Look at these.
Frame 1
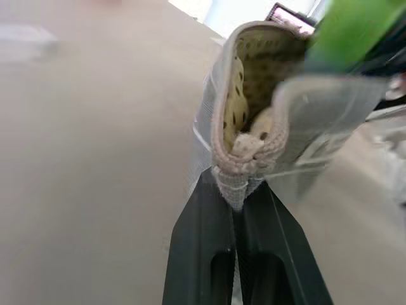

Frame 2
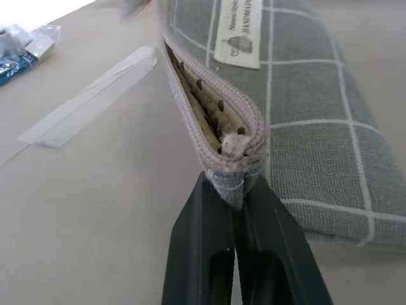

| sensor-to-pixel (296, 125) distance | 0.112 m |
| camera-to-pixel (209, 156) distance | 0.064 m |
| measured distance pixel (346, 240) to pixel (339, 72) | 0.097 m |
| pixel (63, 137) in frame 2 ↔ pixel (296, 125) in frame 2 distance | 0.176 m |
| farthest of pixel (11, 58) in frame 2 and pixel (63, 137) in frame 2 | pixel (11, 58) in frame 2 |
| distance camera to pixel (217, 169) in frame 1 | 0.061 m |
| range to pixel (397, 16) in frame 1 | 0.093 m |
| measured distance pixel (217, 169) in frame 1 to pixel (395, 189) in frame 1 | 0.383 m |
